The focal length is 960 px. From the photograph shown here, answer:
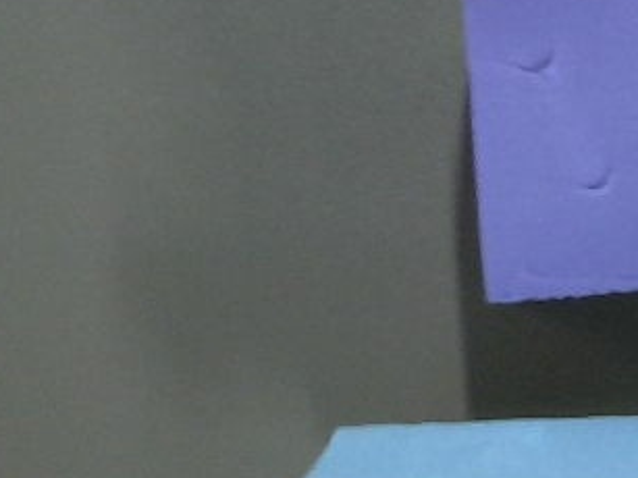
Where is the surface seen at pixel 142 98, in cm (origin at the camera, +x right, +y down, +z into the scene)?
(-4.4, -3.5, 24.6)

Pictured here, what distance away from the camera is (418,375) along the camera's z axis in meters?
0.23

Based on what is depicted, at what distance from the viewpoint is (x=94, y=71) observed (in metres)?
0.25

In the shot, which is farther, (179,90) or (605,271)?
(179,90)

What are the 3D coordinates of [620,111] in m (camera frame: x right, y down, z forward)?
(0.054, -0.023, 0.168)

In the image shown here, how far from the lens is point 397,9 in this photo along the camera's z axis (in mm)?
236

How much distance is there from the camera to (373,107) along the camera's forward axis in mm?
236

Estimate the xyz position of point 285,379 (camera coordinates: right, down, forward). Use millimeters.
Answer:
(-8, 34, 238)

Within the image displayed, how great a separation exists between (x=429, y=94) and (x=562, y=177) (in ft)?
0.23

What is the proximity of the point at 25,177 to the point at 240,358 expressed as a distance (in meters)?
0.07

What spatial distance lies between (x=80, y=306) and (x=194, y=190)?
0.04 m

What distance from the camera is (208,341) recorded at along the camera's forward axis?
241mm

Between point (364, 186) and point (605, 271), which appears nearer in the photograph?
point (605, 271)

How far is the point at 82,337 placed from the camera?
24.7 centimetres

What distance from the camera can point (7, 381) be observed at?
249 millimetres

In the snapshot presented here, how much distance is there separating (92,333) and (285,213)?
56 millimetres

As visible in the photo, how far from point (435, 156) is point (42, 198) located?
3.88 inches

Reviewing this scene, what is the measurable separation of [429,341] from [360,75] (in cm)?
6.7

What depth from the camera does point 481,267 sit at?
0.23 metres

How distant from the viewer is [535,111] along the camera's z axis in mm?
171

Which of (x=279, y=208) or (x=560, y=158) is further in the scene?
(x=279, y=208)
